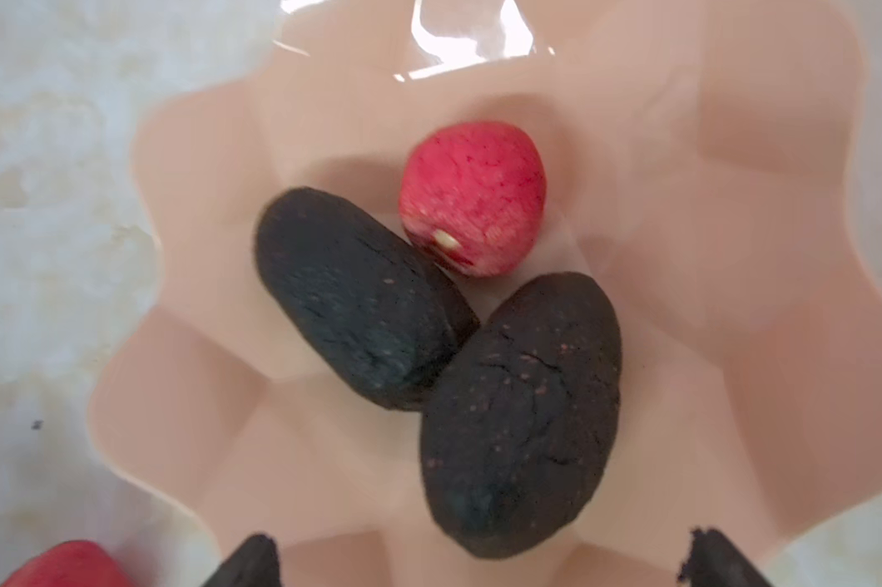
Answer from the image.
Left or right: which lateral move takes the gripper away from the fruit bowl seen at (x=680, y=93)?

Left.

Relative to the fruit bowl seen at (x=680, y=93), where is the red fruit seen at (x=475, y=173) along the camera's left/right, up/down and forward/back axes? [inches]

Left 2.7 in / down 1.0 in / back 0.2 in.

